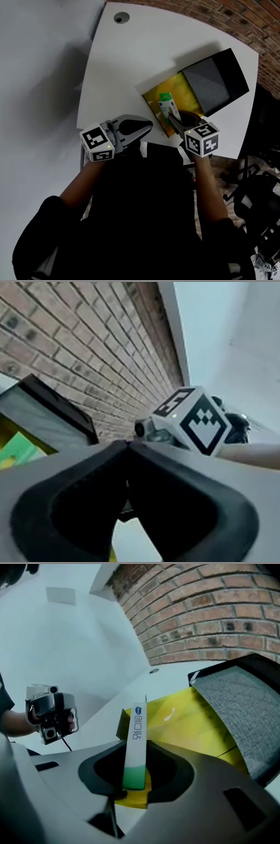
Checking the spot at (x=6, y=353) against the spot at (x=186, y=358), the farther from the camera turns out to be the spot at (x=186, y=358).
Checking the spot at (x=93, y=290) against the spot at (x=20, y=449), the farther from the camera turns out to be the spot at (x=93, y=290).
Checking the spot at (x=34, y=455) against the spot at (x=117, y=370), the farther from the camera turns out to be the spot at (x=117, y=370).
From where the picture was taken, the spot at (x=250, y=297) is about 2482 millimetres away.
A straight line from the spot at (x=6, y=353) to the spot at (x=117, y=370) would be 649 millimetres long.
The straight-line distance between the spot at (x=250, y=297) and the spot at (x=34, y=455) is 3437 millimetres.
